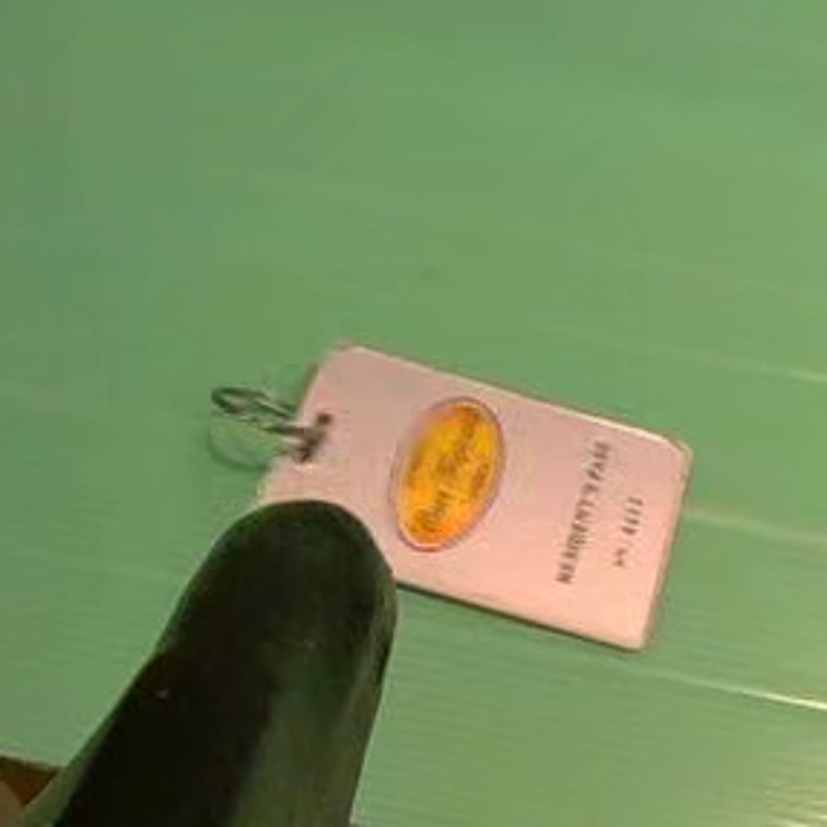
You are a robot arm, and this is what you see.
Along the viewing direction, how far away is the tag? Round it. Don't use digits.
Twenty-two centimetres

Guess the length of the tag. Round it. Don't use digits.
Seven centimetres

